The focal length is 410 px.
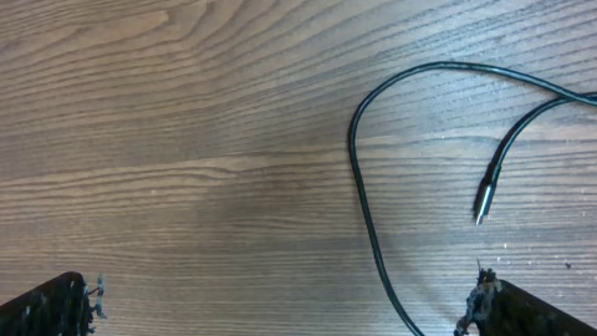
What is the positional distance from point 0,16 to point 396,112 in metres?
0.36

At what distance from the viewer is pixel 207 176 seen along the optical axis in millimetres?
327

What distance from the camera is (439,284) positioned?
30.1 cm

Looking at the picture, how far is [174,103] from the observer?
0.33m

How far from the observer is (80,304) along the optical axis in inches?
3.62

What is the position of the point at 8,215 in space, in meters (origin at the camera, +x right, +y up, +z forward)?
(-0.273, -0.045, 0.372)

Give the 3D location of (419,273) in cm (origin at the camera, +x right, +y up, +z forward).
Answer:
(8.9, -7.7, 30.3)

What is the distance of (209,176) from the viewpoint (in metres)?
0.33

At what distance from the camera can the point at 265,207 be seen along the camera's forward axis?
32.0 centimetres

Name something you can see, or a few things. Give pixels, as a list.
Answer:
- cable (357,167)

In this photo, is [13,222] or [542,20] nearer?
[542,20]

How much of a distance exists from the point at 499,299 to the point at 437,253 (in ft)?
0.72

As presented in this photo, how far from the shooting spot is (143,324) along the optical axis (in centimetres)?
35.6

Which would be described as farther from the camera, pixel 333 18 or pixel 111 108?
pixel 111 108

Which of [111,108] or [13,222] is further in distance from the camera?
[13,222]

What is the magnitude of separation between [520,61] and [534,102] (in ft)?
0.10

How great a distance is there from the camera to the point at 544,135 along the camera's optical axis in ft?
0.90

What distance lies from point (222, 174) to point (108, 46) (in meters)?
0.14
